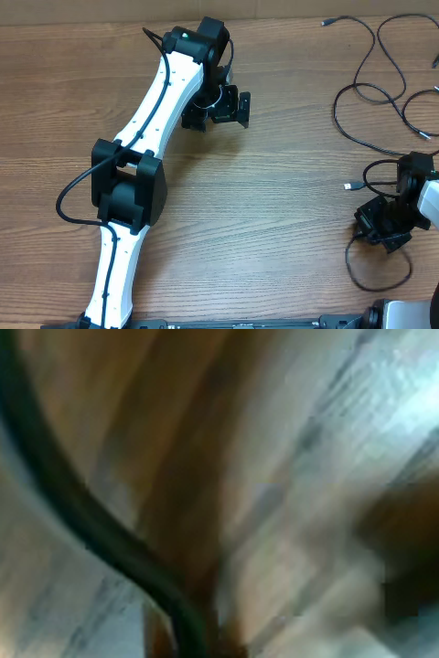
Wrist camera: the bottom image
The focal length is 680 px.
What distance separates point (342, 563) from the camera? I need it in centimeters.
7.8 cm.

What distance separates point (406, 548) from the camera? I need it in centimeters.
7.6 cm.

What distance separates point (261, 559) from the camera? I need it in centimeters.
7.8 cm.

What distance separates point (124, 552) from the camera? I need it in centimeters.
7.8 cm.

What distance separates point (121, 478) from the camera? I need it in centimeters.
7.1 cm.

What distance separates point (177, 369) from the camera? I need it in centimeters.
6.1 cm.

